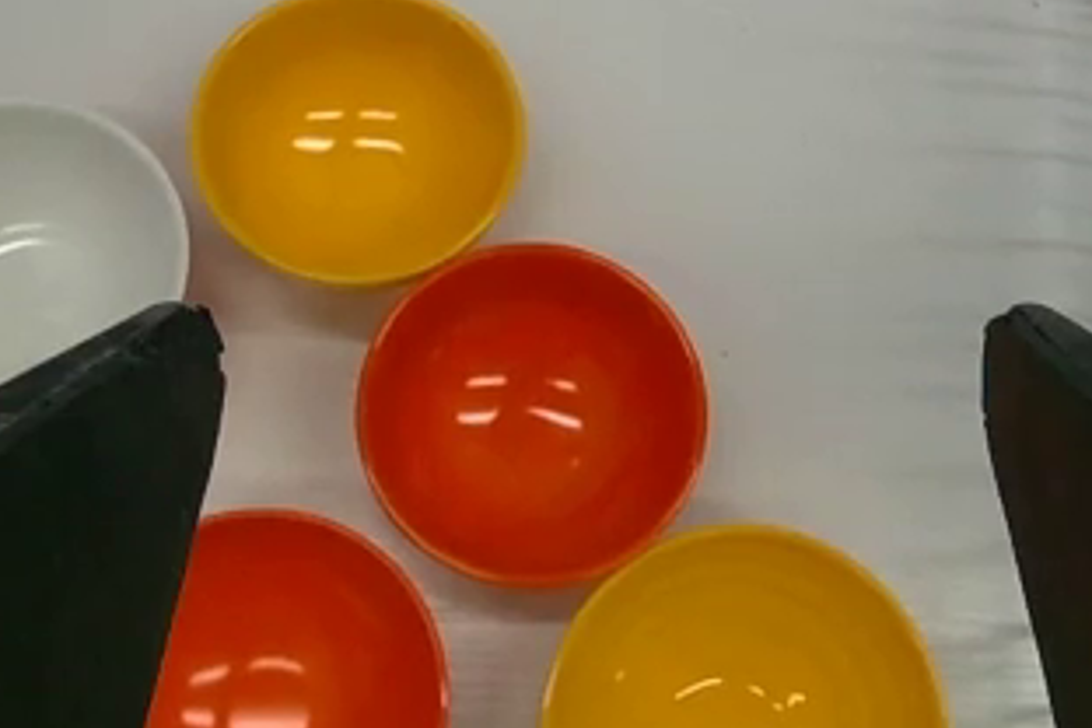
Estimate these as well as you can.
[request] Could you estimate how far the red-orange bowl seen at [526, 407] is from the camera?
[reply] 0.459 m
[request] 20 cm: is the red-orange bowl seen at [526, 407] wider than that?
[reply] no
